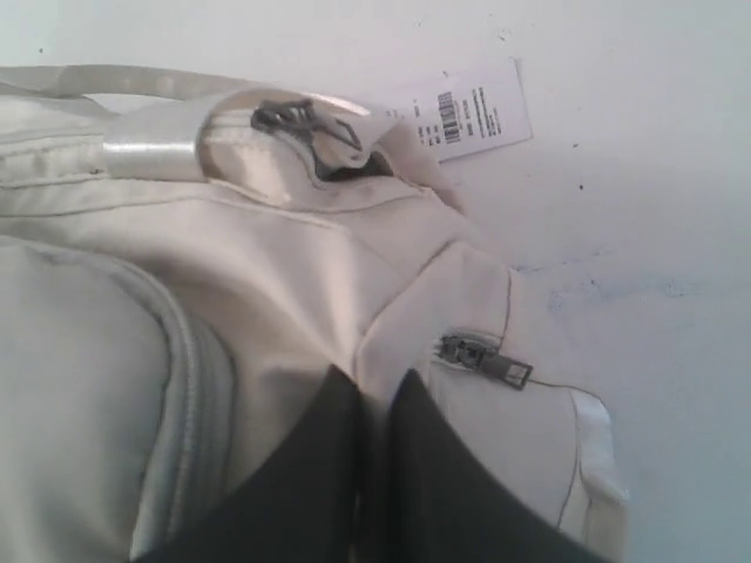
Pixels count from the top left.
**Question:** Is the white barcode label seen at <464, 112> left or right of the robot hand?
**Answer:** Right, as far as I can tell.

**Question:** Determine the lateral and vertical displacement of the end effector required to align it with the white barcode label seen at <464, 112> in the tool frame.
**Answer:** The gripper should go 5.3 cm right and 3.6 cm up.

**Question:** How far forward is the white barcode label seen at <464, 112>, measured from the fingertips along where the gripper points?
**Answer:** 22.9 cm in the pointing direction.

